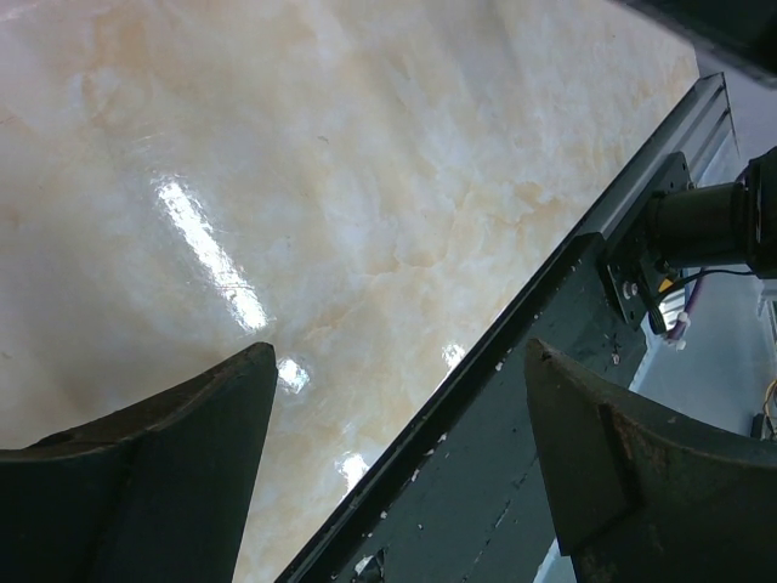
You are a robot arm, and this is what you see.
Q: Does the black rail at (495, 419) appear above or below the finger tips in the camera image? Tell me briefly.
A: The black rail at (495, 419) appears below the finger tips in the camera image.
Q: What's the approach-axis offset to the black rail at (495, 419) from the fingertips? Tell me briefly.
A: About 3.1 centimeters along the axis.
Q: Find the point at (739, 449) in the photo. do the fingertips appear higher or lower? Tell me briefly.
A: The fingertips are higher in the photo.
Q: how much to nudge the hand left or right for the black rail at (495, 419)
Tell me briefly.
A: About 5.3 centimeters to the right.
